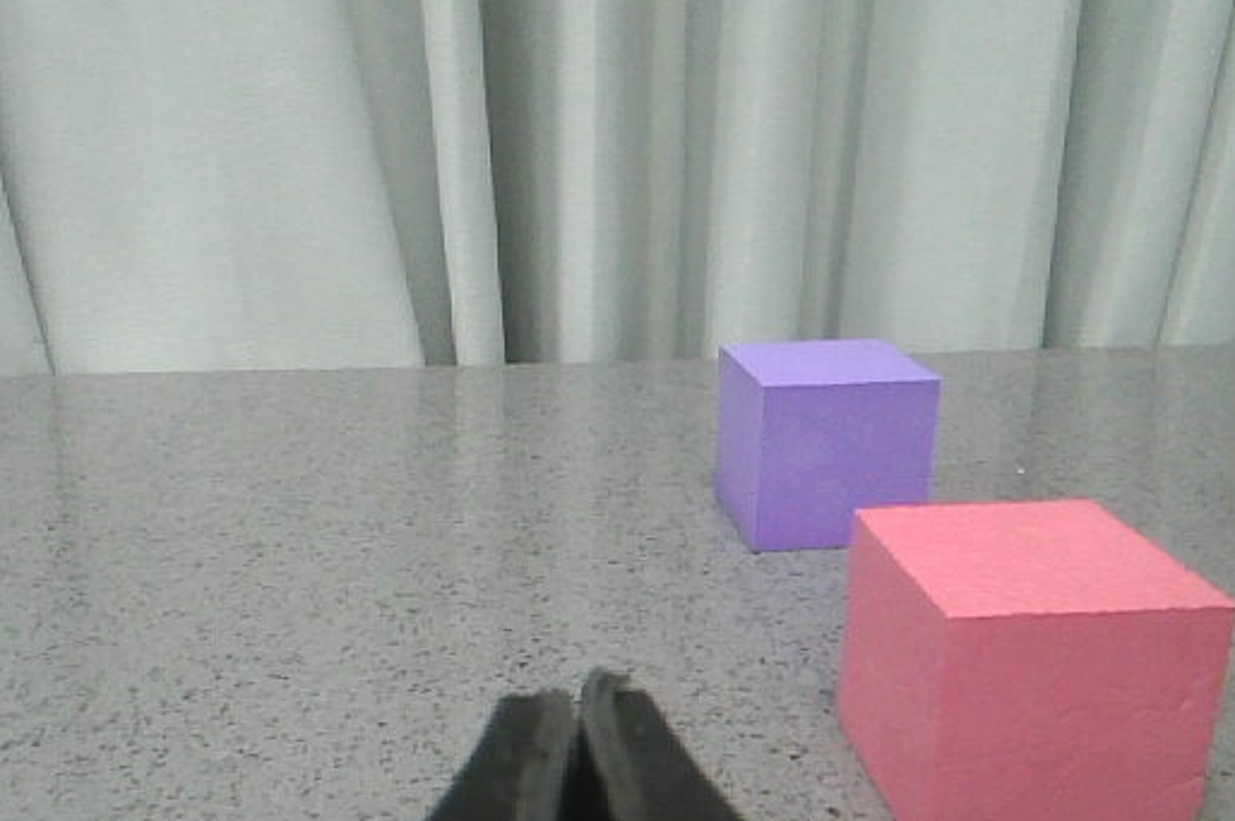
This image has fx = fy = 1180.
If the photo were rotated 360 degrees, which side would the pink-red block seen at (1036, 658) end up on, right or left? right
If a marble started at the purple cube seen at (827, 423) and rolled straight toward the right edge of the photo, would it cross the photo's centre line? no
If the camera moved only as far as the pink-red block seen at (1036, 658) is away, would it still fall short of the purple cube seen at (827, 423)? yes
